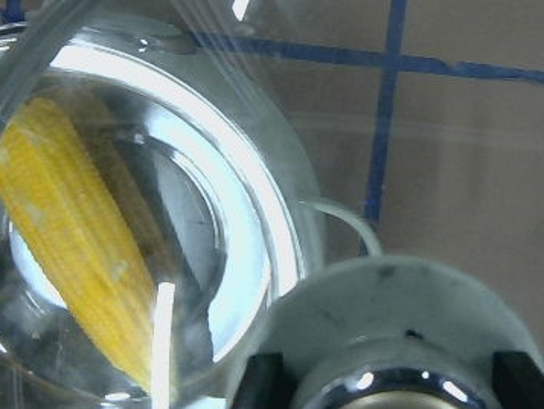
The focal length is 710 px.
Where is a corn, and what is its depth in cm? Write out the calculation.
Location: (55, 199)
Edge pixels: (43, 270), (126, 224)
Apparent size = √((126 − 43)² + (270 − 224)²) = 95 px
Actual size ≈ 4.4 cm
Distance from the camera = focal length × actual size ÷ apparent size = 710 × 4.4 ÷ 95 = 32.9 cm
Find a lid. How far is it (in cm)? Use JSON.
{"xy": [500, 77], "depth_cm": 44.9}
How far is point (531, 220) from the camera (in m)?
0.458
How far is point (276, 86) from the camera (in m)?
0.447
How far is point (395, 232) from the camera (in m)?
0.460
